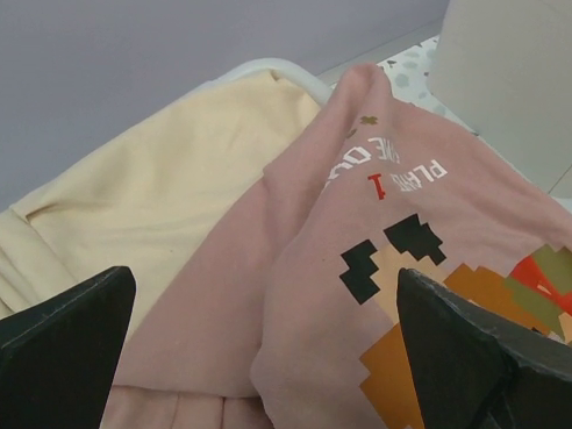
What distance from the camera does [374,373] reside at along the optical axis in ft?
0.545

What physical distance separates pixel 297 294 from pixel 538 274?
6.10 inches

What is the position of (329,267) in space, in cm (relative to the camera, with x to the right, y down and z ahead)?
(1.8, 2.1, 18.3)

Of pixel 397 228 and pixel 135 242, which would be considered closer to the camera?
pixel 397 228

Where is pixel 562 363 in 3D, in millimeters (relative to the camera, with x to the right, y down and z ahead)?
(45, 25, 74)

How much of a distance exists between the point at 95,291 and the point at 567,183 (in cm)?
41.7

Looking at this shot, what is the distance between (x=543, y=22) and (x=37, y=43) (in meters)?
0.377

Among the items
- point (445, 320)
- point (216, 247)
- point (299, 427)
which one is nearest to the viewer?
point (445, 320)

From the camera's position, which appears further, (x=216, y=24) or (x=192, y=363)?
(x=216, y=24)

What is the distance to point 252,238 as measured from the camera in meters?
0.241

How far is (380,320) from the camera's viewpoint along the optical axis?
0.581 ft

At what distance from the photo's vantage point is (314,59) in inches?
19.68

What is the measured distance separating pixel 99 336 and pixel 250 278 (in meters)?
0.109

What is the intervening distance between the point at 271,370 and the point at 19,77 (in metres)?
0.315

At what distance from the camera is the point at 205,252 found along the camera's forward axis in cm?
24.2

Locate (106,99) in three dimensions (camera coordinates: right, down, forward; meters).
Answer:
(-0.161, -0.103, 0.403)

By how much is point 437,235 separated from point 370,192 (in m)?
0.049

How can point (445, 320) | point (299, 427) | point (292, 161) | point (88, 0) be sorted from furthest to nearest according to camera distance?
point (88, 0) → point (292, 161) → point (299, 427) → point (445, 320)

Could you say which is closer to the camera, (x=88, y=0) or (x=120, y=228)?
(x=120, y=228)

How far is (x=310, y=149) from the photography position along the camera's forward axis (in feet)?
0.884

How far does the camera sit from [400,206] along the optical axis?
22.6cm

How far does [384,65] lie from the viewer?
1.663ft

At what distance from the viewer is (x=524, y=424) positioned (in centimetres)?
7.1
